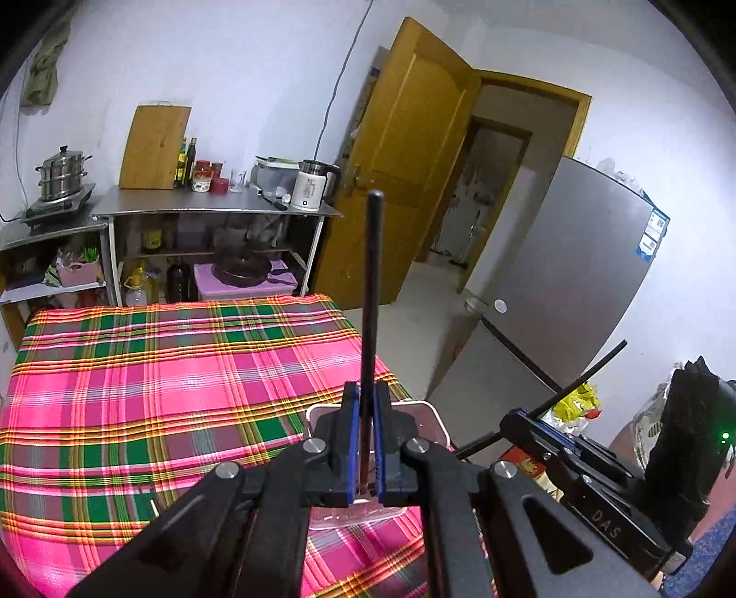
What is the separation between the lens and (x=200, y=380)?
1.241ft

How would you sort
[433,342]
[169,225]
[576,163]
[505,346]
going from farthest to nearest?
[433,342] > [169,225] > [505,346] > [576,163]

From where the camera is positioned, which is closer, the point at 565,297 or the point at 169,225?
the point at 565,297

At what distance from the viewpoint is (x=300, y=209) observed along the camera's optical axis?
1.202 meters

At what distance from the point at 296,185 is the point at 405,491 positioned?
4.378 ft

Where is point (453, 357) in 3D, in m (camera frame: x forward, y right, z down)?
(1.940, 0.644, 0.292)

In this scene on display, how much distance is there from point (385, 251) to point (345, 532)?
174.3 centimetres

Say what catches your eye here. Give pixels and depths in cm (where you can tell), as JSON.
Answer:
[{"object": "steel shelf", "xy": [216, 208], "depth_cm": 97.9}, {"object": "pale pink divided utensil basket", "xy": [435, 416], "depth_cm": 30.2}, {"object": "grey fridge", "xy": [565, 285], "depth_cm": 82.3}, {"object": "black chopstick", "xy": [370, 293]}, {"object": "yellow door", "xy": [404, 162], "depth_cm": 147.9}]

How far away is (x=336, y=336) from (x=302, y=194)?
0.878 meters

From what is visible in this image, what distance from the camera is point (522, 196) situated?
226.6cm

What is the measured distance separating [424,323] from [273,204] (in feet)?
4.863

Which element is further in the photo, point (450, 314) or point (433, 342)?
point (450, 314)

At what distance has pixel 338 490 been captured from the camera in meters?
0.066

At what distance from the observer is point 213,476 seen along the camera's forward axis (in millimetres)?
61

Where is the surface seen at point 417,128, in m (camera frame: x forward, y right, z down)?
(1.361, 0.316, -1.091)

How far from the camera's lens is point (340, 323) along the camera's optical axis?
24.75 inches

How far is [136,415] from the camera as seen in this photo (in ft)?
0.924

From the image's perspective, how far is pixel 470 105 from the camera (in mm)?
1430
